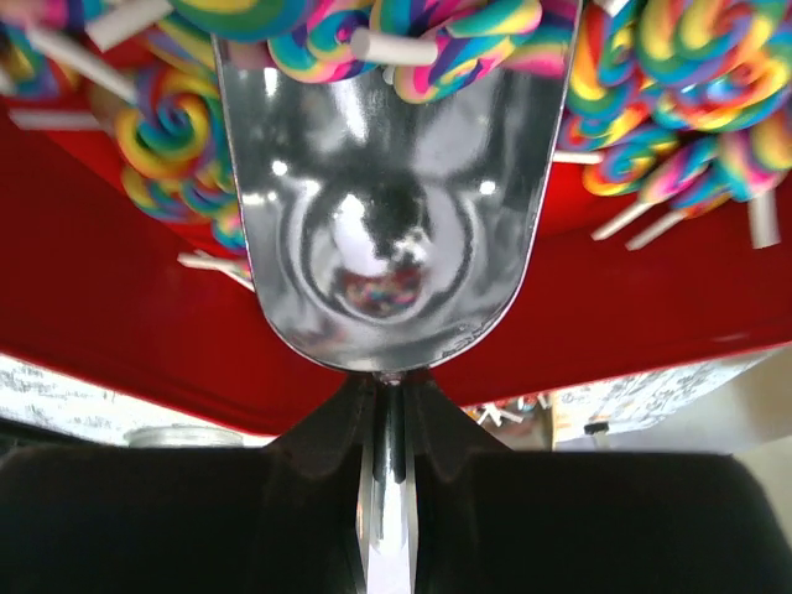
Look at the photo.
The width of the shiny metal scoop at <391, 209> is 6.4 cm.
